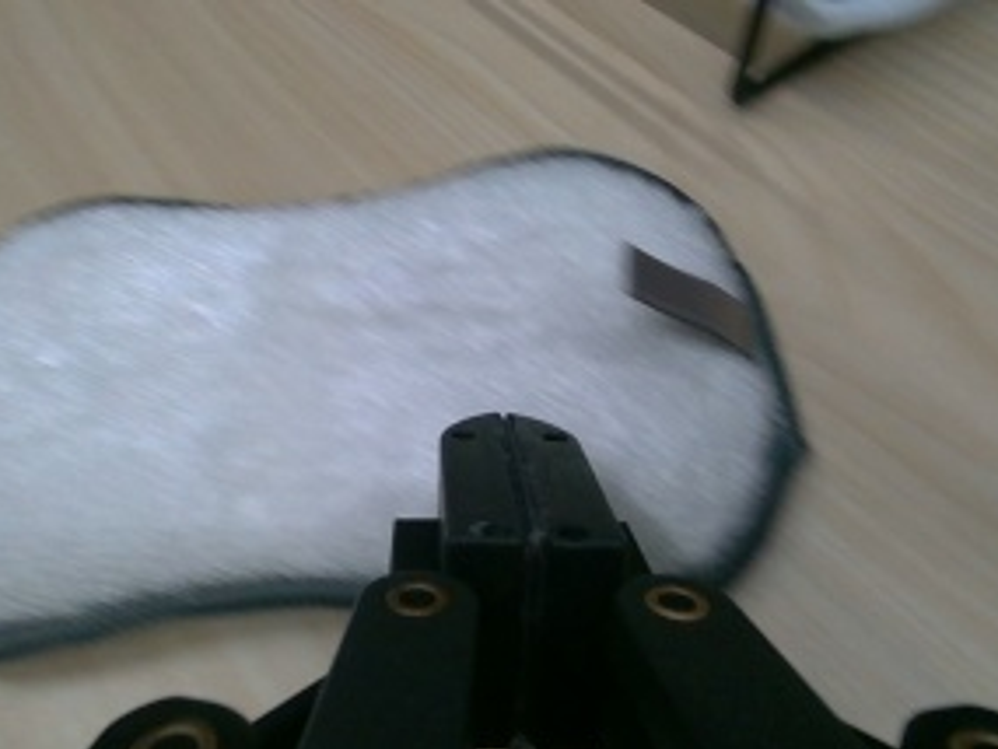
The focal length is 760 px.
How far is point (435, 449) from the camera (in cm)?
14.3
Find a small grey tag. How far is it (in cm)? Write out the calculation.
Pixel: (667, 288)
Edges: (631, 271), (753, 332)
Span in pixels = √((753 − 631)² + (332 − 271)²) = 136 px
Actual span ≈ 2.6 cm
Distance from the camera = focal length × actual span / span in pixels = 760 × 2.6 / 136 = 14.5 cm
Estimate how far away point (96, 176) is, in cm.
18.9
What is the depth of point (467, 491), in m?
0.084
